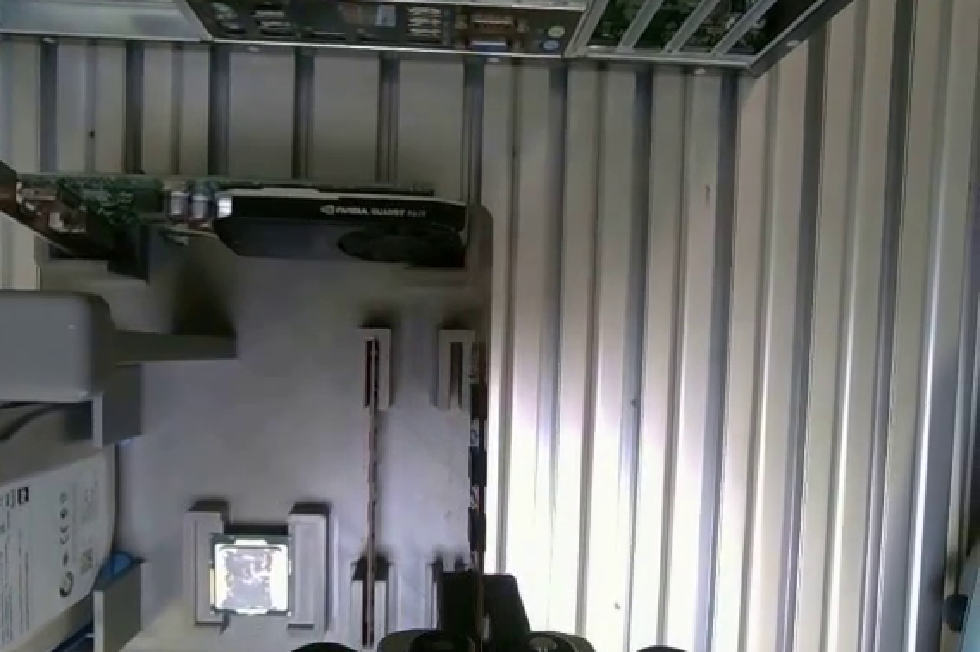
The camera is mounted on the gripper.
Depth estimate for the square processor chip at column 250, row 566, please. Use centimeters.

30.5

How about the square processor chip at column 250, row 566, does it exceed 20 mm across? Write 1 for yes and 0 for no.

1

